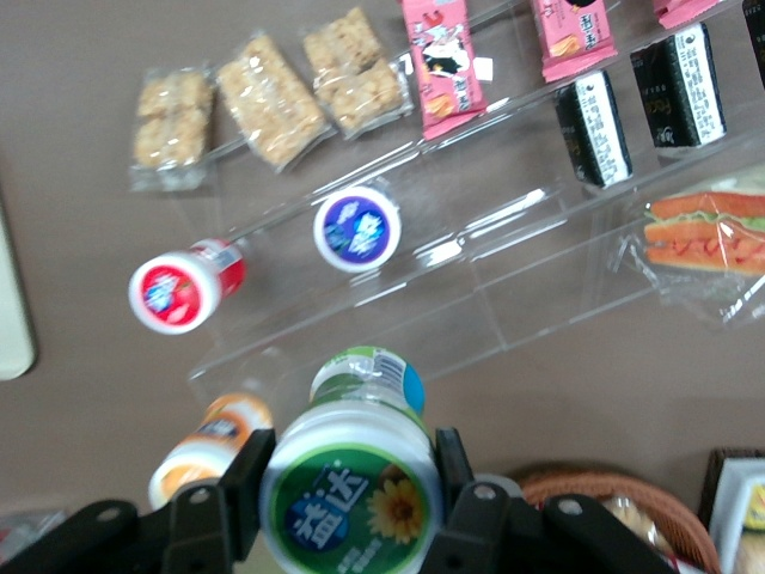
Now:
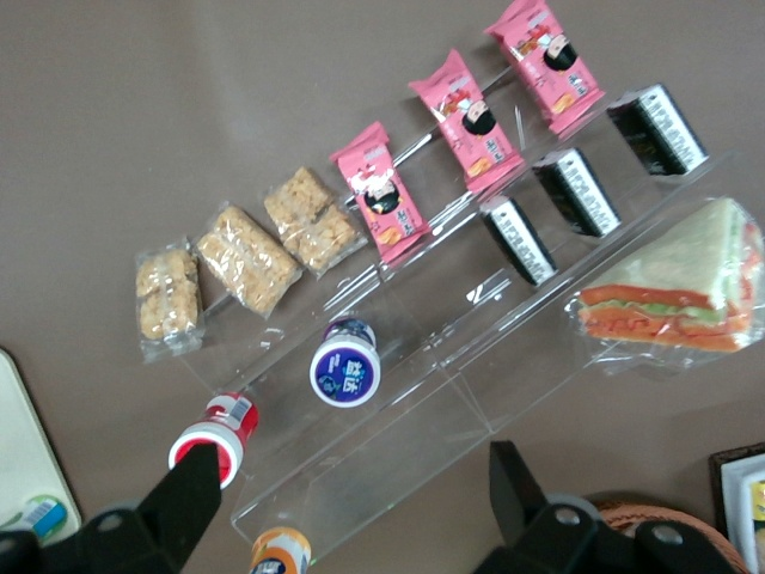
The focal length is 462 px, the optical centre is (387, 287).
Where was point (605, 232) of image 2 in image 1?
[703, 141]
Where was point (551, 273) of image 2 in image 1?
[625, 176]
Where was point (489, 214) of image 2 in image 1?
[572, 85]
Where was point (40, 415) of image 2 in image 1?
[9, 230]
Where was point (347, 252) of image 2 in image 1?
[386, 117]
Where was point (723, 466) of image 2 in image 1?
[727, 462]
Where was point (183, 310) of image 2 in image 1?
[186, 140]
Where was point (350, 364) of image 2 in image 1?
[366, 219]
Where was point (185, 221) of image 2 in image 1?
[210, 45]
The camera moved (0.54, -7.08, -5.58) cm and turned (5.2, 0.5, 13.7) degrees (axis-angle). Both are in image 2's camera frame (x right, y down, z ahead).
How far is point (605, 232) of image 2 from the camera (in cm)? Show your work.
Same point in image 1: (703, 141)
Lens distortion: small
With the camera's turn undone = (703, 141) rotated by (-5.2, -0.5, -13.7) degrees = (651, 119)
Shift in y = 119 - 232 = -113 px
Pixels from centre = 119 - 287 = -168 px
Depth = (focal length * move down - pixels from centre * move ahead) / shift = (462 * (-7.08) - (-168) * (-5.58)) / (-113) = (-3270.96 - 937.44) / (-113) = -4208.4 / (-113) = 37.2 cm
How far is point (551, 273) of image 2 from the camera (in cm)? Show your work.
Same point in image 1: (625, 176)
Lens distortion: small
With the camera's turn undone = (625, 176) rotated by (-5.2, -0.5, -13.7) degrees = (587, 169)
Shift in y = 169 - 273 = -104 px
Pixels from centre = 169 - 287 = -118 px
Depth = (focal length * move down - pixels from centre * move ahead) / shift = (462 * (-7.08) - (-118) * (-5.58)) / (-104) = (-3270.96 - 658.44) / (-104) = -3929.4 / (-104) = 37.8 cm
